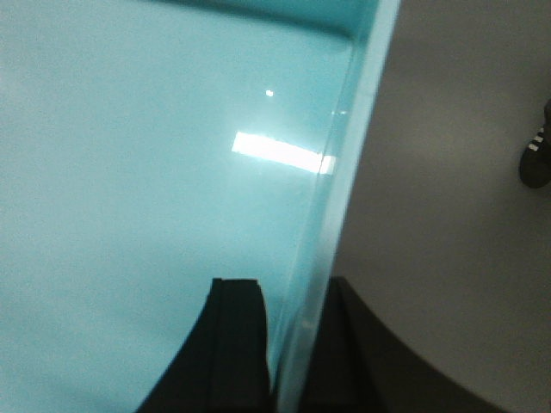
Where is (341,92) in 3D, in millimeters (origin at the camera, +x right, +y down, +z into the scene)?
(28, -43, 181)

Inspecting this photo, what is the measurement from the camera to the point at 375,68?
111 mm

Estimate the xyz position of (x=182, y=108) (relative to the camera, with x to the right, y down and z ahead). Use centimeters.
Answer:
(-4.0, -3.7, 18.5)

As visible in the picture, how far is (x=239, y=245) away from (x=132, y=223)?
0.154 ft

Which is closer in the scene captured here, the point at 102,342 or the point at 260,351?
the point at 260,351

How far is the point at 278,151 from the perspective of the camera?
0.18m

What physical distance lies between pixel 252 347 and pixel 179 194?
0.11 m

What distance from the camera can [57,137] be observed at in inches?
7.39

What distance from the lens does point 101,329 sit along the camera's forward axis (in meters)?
0.18

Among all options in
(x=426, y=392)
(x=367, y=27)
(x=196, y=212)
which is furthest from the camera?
(x=196, y=212)

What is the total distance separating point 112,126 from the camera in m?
0.19

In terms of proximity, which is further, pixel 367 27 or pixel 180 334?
pixel 180 334

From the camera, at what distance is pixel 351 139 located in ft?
0.35

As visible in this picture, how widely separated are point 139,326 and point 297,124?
10.9cm

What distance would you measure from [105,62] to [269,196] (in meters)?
0.10

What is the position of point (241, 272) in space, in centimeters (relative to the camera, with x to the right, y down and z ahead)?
(-1.4, 3.4, 17.9)

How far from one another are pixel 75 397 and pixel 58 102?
0.419 ft

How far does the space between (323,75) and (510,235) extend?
1.15 m

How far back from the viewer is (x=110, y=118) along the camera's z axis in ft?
0.61

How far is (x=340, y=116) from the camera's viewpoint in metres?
0.16

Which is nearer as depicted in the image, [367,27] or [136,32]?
[367,27]

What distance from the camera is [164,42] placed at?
7.46 inches

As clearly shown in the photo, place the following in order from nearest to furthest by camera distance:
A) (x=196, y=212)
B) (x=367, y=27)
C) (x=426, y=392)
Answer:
1. (x=426, y=392)
2. (x=367, y=27)
3. (x=196, y=212)
